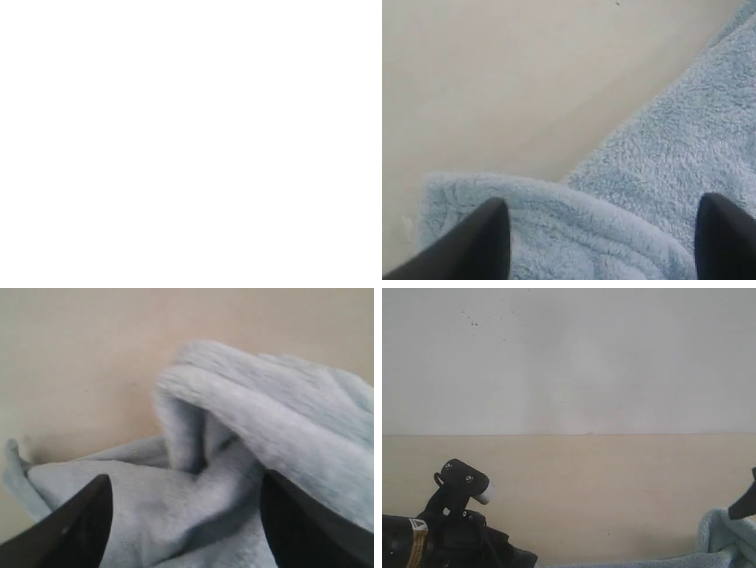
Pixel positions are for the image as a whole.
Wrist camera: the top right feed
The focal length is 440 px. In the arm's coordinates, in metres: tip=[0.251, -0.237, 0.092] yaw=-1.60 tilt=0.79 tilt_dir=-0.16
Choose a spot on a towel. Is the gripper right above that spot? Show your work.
Towel: pixel (749, 141)
Spot straight below the gripper: (582, 277)
Gap right in the image ≈ 0.097 m
Gap up in the image ≈ 0.080 m
Image right, in the arm's axes = (cos(yaw), sin(yaw)) = (cos(-1.60), sin(-1.60)) = (-0.029, -1.000)
Image up, in the arm's axes = (-sin(yaw), cos(yaw)) = (1.000, -0.029)
Move = gap right * image right + gap up * image up = 0.097 * (-0.029, -1.000) + 0.080 * (1.000, -0.029) = (0.077, -0.099) m
New position = tip + move = (0.251, -0.237) + (0.077, -0.099) = (0.328, -0.336) m
Length of the move = sqrt(0.077^2 + (-0.099)^2) = 0.125 m
Lined up (within 0.02 m)? 0.125 >= 0.02, so no
